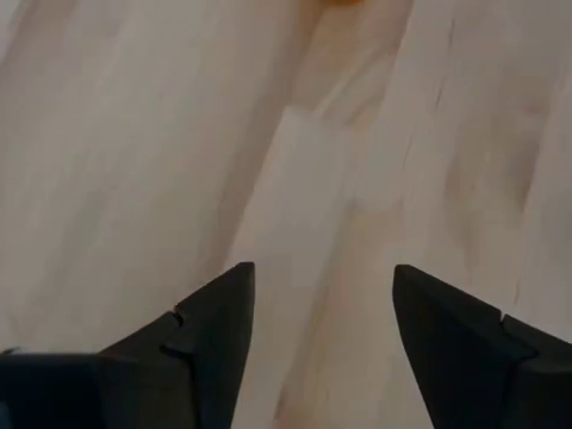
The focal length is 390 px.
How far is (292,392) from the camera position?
0.619ft

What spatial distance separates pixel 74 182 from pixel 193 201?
0.193ft

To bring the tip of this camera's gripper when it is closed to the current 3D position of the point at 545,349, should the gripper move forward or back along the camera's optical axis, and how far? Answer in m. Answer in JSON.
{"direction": "back", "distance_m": 0.049}

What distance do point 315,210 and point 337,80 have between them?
0.074 metres

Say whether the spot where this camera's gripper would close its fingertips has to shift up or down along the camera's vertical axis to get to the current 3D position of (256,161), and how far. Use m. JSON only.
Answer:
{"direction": "up", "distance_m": 0.048}

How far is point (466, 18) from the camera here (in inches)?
9.06

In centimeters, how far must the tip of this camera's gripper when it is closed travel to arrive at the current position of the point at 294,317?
9.1

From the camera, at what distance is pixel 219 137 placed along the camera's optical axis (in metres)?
0.205

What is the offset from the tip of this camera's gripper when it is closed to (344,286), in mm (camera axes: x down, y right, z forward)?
(17, 18, 89)

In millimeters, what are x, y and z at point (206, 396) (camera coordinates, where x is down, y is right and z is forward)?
(32, -14, 67)

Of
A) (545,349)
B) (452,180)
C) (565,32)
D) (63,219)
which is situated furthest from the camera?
(565,32)

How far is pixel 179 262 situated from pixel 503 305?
0.564ft

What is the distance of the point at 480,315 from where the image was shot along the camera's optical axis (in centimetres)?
7.3

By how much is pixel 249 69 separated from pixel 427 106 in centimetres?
10.2

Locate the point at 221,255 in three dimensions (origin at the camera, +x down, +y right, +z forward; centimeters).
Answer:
(2.1, -3.3, 19.5)

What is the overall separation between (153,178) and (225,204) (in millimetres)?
39

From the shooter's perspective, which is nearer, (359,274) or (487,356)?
(487,356)

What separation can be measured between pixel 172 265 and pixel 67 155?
7.6 centimetres

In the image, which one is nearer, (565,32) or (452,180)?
(452,180)

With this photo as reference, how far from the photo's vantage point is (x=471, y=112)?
220mm

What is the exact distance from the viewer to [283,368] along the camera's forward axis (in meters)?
0.190

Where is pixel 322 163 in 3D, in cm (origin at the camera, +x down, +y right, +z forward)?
(-2.7, 2.0, 20.7)

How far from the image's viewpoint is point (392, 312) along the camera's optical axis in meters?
0.198

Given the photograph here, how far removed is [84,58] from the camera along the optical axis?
203 mm

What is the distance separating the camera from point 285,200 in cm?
20.3

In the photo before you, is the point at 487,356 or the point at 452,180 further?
the point at 452,180

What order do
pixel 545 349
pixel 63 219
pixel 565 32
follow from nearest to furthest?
pixel 545 349 → pixel 63 219 → pixel 565 32
